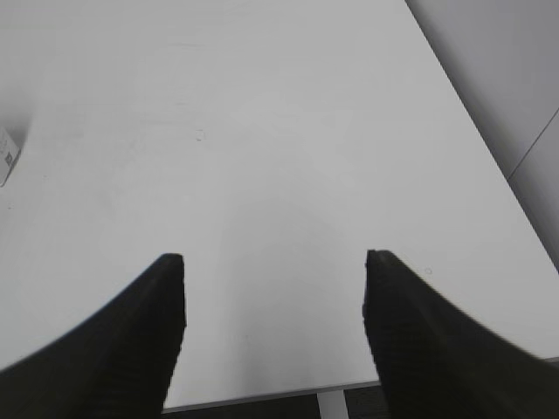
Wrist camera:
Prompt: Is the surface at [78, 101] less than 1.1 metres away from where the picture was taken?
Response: yes

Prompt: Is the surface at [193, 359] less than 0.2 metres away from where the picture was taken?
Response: no

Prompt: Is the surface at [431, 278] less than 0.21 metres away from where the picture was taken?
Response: no

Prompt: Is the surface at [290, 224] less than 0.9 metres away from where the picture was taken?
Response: yes

